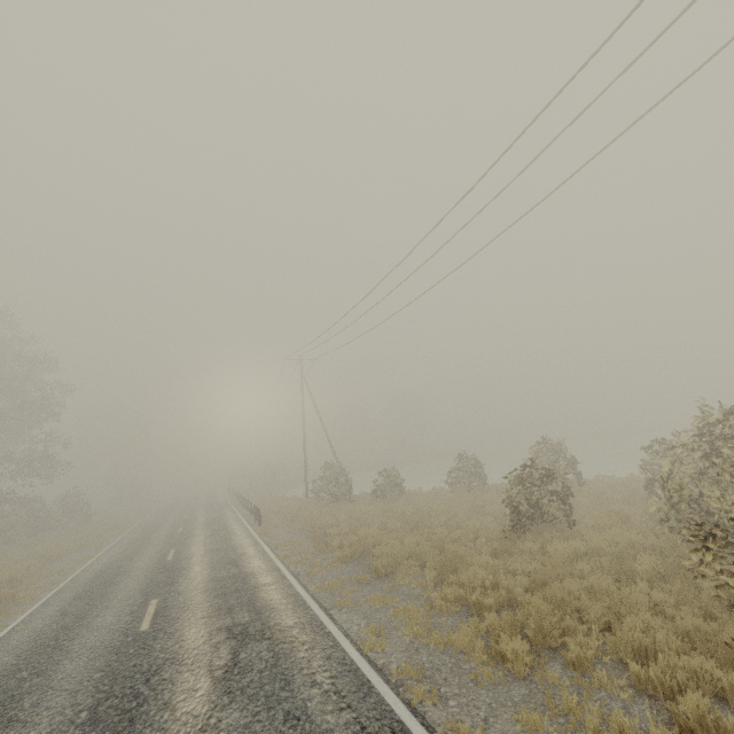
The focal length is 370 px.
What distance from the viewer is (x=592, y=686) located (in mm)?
5000

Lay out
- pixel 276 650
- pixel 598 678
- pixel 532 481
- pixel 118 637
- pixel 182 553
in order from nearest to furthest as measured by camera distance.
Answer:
pixel 598 678 < pixel 276 650 < pixel 118 637 < pixel 532 481 < pixel 182 553

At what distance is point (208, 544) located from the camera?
1705 cm

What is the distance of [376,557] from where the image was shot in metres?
12.0

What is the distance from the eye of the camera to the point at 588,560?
30.8 feet

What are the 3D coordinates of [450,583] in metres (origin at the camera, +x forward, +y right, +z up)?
(8.95, 2.03, -5.27)

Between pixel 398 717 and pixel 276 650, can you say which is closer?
pixel 398 717

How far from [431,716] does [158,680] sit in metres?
4.64

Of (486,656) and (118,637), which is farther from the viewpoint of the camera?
(118,637)

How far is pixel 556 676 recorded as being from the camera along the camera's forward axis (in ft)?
17.3

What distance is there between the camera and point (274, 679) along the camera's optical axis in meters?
5.88

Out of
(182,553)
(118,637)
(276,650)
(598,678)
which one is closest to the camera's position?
(598,678)

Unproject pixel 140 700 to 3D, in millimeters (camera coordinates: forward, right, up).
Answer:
(5746, -3546, -5216)

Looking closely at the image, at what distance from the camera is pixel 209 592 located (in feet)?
34.0

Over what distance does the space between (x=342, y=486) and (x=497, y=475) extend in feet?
54.1

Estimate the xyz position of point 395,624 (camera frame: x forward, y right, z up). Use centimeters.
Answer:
(762, 58, -534)

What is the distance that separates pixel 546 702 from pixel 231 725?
423cm

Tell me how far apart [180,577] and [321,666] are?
8.41 metres

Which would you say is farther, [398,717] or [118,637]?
[118,637]

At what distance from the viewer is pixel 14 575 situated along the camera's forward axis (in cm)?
1564

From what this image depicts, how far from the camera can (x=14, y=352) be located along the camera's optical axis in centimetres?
2894
